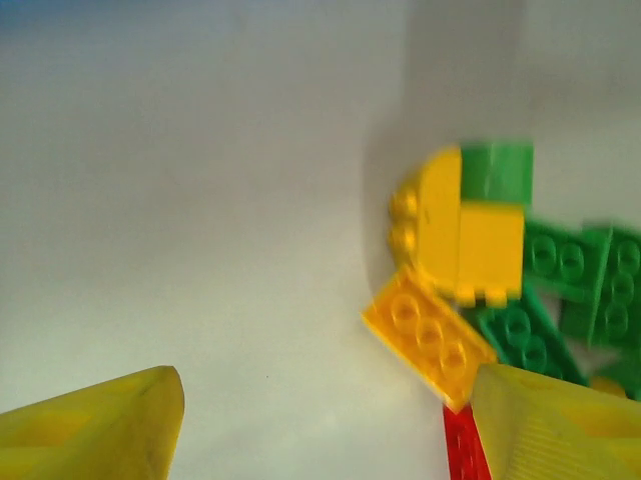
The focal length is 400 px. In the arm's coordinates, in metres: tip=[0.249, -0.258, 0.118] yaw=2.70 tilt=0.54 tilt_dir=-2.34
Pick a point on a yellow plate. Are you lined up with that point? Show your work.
Yellow plate: pixel (426, 335)
Spot straight below the gripper: (288, 323)
Gap right in the picture ≈ 0.062 m
Gap up in the picture ≈ -0.005 m
Picture right, in the arm's axes = (cos(yaw), sin(yaw)) = (cos(2.70), sin(2.70)) = (-0.904, 0.427)
Picture up, in the arm's axes = (-sin(yaw), cos(yaw)) = (-0.427, -0.904)
Move = gap right · picture right + gap up · picture up = 0.062 · (-0.904, 0.427) + (-0.005) · (-0.427, -0.904) = (-0.054, 0.031) m
Target = tip + move = (0.249, -0.258) + (-0.054, 0.031) = (0.195, -0.227) m
Length of the move = √((-0.054)² + 0.031²) = 0.062 m
Lined up (within 0.02 m)? 0.062 ≥ 0.02, so no
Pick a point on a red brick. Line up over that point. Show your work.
Red brick: pixel (463, 447)
Spot straight below the gripper: (288, 323)
Gap right in the picture ≈ 0.084 m
Gap up in the picture ≈ -0.062 m
Picture right, in the arm's axes = (cos(yaw), sin(yaw)) = (cos(2.70), sin(2.70)) = (-0.904, 0.427)
Picture up, in the arm's axes = (-sin(yaw), cos(yaw)) = (-0.427, -0.904)
Move = gap right · picture right + gap up · picture up = 0.084 · (-0.904, 0.427) + (-0.062) · (-0.427, -0.904) = (-0.049, 0.092) m
Target = tip + move = (0.249, -0.258) + (-0.049, 0.092) = (0.200, -0.166) m
Length of the move = √((-0.049)² + 0.092²) = 0.104 m
Lined up before the move (within 0.02 m)? 0.104 ≥ 0.02, so no
